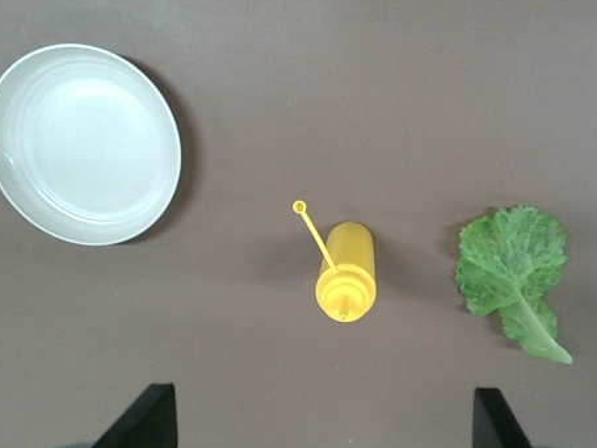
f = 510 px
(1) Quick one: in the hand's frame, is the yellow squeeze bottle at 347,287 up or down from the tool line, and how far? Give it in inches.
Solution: It's 0.9 in down.
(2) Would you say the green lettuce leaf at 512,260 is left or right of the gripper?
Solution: My answer: right.
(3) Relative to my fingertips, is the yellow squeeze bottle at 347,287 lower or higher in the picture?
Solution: In the picture, the yellow squeeze bottle at 347,287 appears higher than the fingertips.
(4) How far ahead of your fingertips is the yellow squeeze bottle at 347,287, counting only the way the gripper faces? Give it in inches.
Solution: Still 8.8 in.
